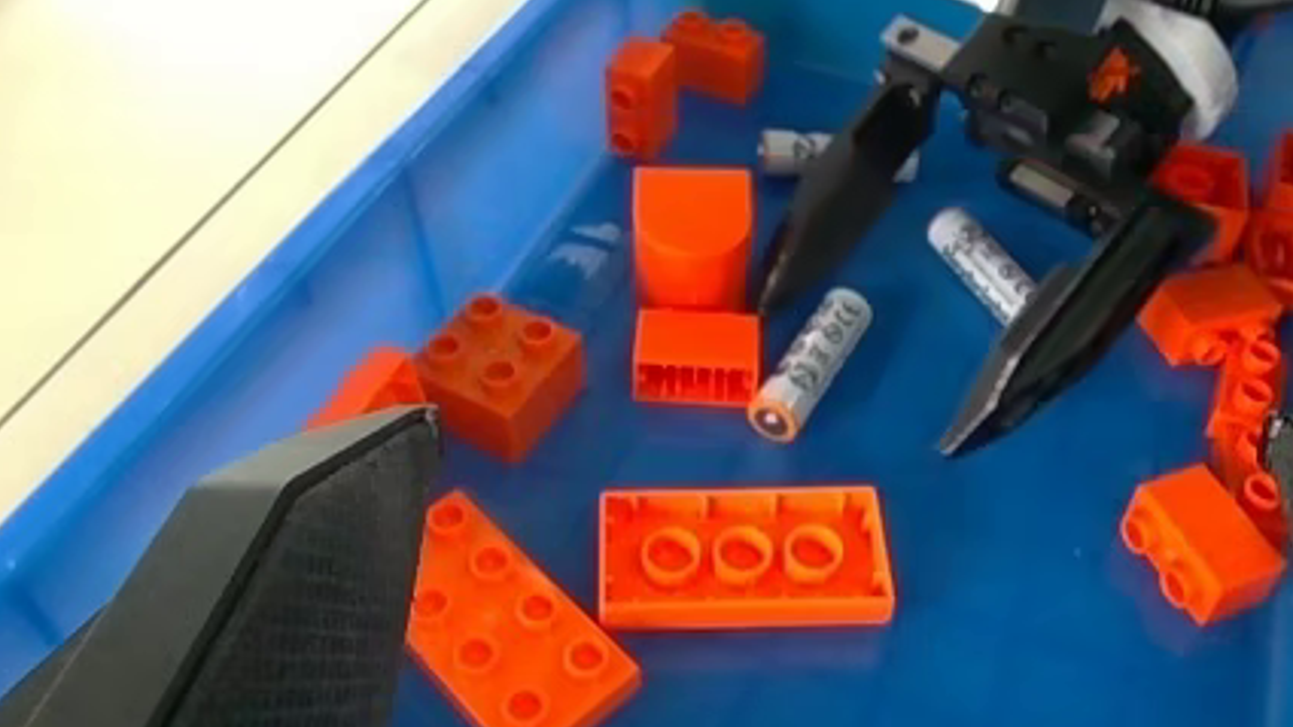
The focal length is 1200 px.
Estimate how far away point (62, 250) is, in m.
0.33
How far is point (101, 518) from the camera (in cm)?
19.8
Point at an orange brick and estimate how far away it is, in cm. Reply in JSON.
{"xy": [512, 649], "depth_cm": 23.1}
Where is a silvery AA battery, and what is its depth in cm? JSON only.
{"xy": [838, 323], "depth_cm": 29.4}
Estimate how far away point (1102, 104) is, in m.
0.28
